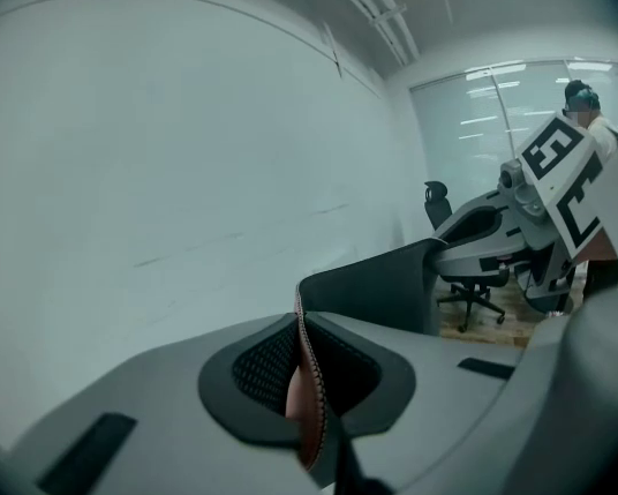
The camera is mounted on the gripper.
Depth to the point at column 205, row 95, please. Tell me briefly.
Approximately 14.1in.
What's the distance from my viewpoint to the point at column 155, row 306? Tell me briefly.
The camera is 13.1in from the point at column 155, row 306.
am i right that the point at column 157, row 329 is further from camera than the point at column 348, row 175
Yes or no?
no
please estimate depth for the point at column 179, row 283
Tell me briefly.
The depth is 14.9in.
